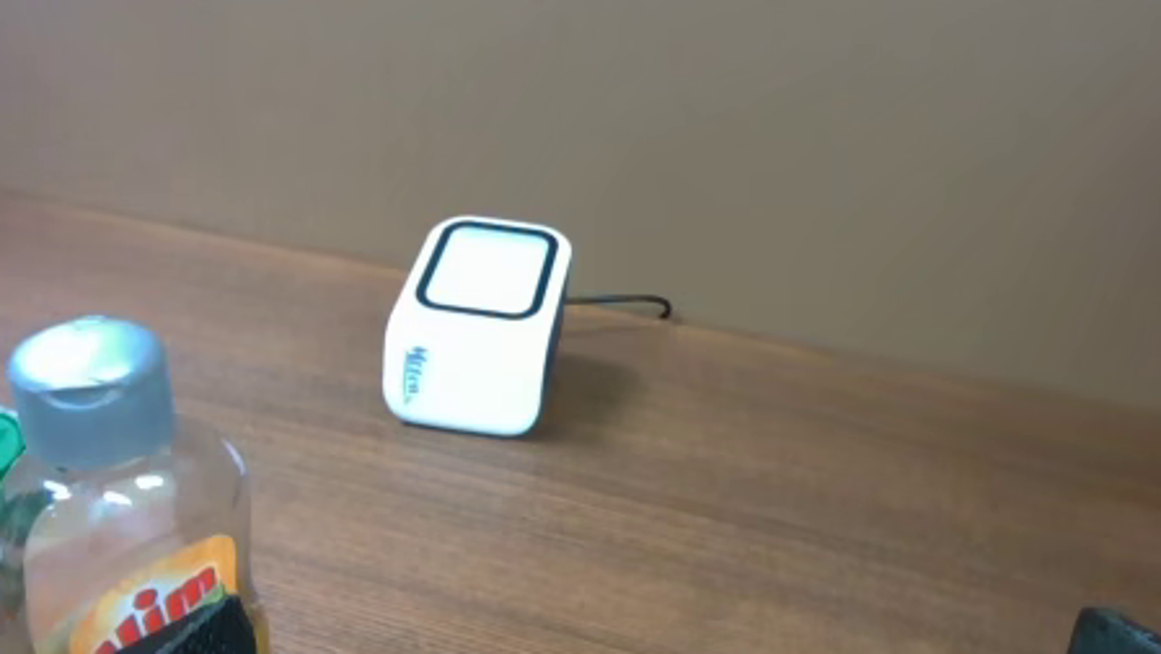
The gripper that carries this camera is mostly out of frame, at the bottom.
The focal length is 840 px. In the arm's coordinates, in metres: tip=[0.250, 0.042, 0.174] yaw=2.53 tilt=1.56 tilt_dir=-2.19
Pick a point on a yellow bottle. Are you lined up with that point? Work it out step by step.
Yellow bottle: pixel (117, 513)
Where the gripper would land if lowered vertically: below the image
Gap right in the image ≈ -0.121 m
Gap up in the image ≈ 0.089 m
Image right, in the arm's axes = (cos(yaw), sin(yaw)) = (cos(2.53), sin(2.53)) = (-0.819, 0.574)
Image up, in the arm's axes = (-sin(yaw), cos(yaw)) = (-0.574, -0.819)
Move = gap right × image right + gap up × image up = -0.121 × (-0.819, 0.574) + 0.089 × (-0.574, -0.819) = (0.048, -0.142) m
New position = tip + move = (0.250, 0.042) + (0.048, -0.142) = (0.298, -0.100) m
Length of the move = √(0.048² + (-0.142)²) = 0.150 m
Lined up (within 0.02 m)? 0.150 ≥ 0.02, so no
